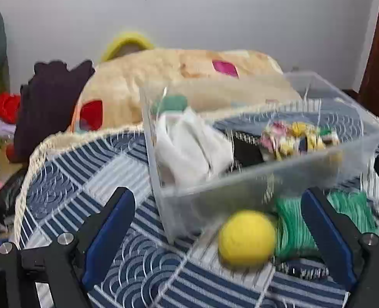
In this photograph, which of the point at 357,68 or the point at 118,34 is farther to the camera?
the point at 357,68

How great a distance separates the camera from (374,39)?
5.084ft

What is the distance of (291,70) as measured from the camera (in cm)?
173.0

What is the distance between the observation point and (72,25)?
1205 mm

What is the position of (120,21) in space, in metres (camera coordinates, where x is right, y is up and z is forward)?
(-0.455, 0.799, 1.268)

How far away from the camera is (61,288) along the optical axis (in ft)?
0.18

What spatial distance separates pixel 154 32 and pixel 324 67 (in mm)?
1496

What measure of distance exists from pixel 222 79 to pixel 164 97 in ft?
0.26

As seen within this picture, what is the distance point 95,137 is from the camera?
329mm

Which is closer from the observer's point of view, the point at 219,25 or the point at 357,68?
the point at 219,25

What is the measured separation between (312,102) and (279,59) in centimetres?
156.1

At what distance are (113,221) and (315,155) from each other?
0.535 feet

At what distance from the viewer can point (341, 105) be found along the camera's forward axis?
0.26 meters

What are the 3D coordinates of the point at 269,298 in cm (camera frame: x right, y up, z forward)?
(6.0, -12.1, 16.2)

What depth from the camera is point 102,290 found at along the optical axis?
173 mm

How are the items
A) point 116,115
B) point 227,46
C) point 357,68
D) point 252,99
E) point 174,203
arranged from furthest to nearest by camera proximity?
point 357,68
point 227,46
point 116,115
point 252,99
point 174,203

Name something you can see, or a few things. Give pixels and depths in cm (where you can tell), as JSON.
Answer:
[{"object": "blue patterned bedspread", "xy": [179, 301], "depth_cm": 16.8}, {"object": "white cloth", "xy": [187, 147], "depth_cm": 20.2}, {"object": "clear plastic bin", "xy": [353, 147]}, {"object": "floral scrunchie", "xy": [296, 140], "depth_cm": 22.0}, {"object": "yellow ball", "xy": [247, 238], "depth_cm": 17.1}]

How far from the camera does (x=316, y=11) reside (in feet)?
4.65
